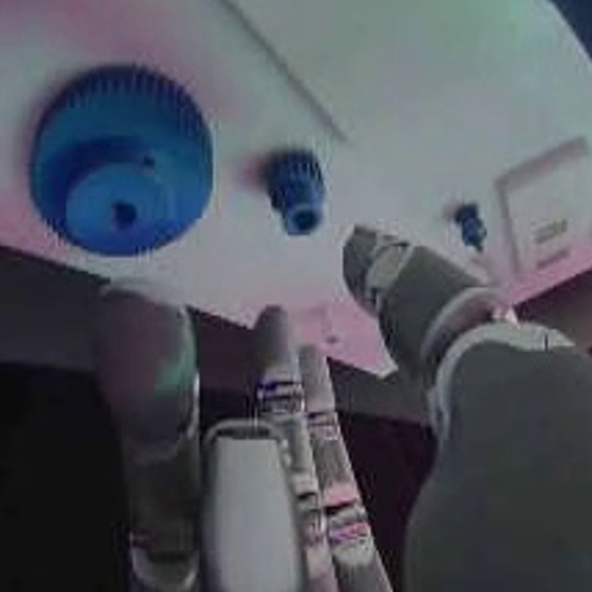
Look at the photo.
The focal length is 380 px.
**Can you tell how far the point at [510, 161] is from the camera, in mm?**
165

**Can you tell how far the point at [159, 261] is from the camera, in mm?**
174

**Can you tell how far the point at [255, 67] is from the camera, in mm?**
118

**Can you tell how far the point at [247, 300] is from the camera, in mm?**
216

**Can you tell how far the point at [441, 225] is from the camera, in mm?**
199

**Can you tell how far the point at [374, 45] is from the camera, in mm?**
108

